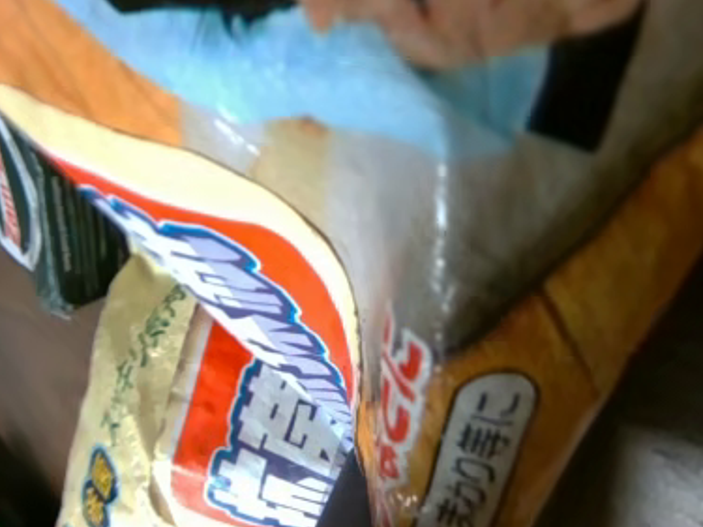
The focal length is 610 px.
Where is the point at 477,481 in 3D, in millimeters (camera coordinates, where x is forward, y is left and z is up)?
(58, -12, -21)

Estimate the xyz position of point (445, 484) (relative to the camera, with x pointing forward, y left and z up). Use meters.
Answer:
(0.058, -0.009, -0.022)

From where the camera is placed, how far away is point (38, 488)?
19.53 inches

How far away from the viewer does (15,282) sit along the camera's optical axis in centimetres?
30.1

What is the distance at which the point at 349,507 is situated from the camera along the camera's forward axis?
0.07 metres

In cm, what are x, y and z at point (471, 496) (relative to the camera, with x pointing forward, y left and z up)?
(5.8, -1.2, -2.3)

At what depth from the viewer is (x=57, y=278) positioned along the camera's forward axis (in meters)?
0.17

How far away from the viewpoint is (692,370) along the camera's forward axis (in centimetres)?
7.6

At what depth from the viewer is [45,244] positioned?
16.8 cm

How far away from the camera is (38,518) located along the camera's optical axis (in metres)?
0.51

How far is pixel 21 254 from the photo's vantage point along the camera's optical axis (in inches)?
7.45

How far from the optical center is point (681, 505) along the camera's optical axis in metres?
0.09
